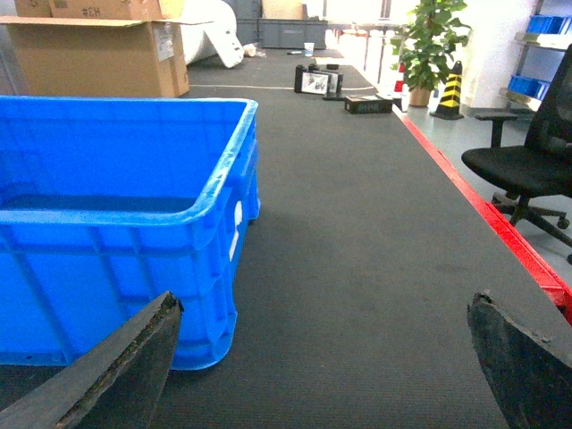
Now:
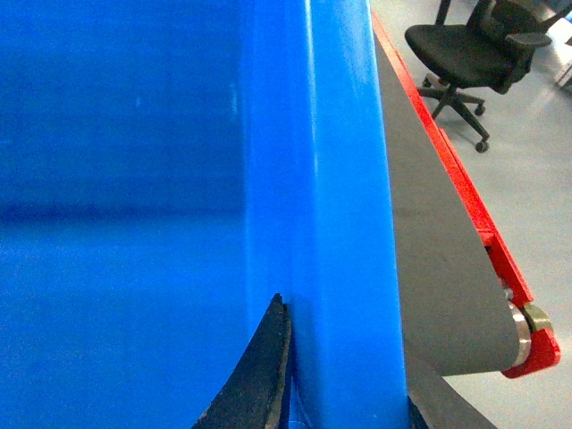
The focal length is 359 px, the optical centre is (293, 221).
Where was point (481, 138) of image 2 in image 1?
[571, 249]
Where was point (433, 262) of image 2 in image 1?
hidden
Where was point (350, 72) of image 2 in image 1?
moved
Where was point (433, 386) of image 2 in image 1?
on the gripper
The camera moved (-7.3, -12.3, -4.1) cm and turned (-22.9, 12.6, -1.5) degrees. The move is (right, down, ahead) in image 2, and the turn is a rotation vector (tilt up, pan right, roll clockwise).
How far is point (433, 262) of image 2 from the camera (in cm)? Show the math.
In image 1: hidden, so can't triangulate
Estimated depth ≈ 49.0 cm
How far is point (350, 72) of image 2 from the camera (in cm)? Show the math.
In image 1: it moved, so can't triangulate
Estimated depth ≈ 7.3 cm
